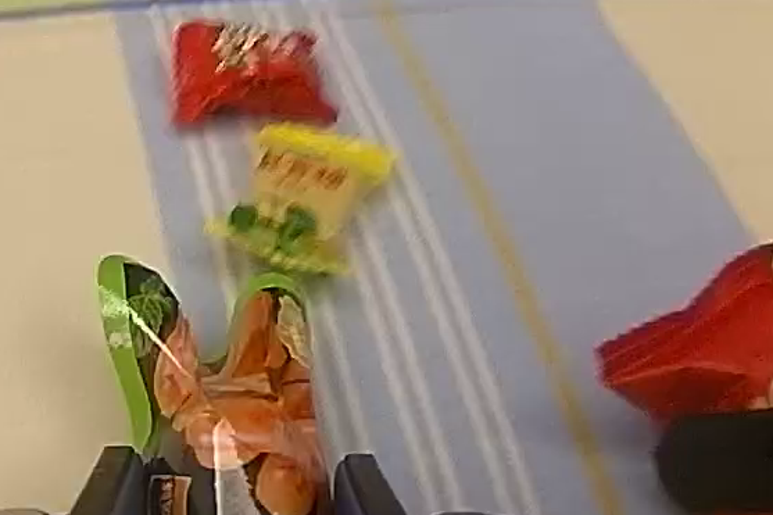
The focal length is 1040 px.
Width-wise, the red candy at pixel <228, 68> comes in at 2.2 cm.
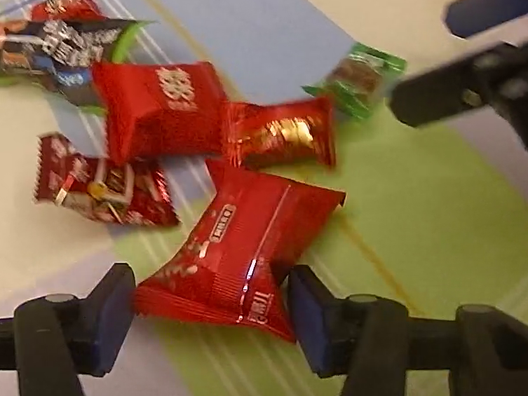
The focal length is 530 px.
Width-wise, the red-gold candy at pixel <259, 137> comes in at 2.2 cm.
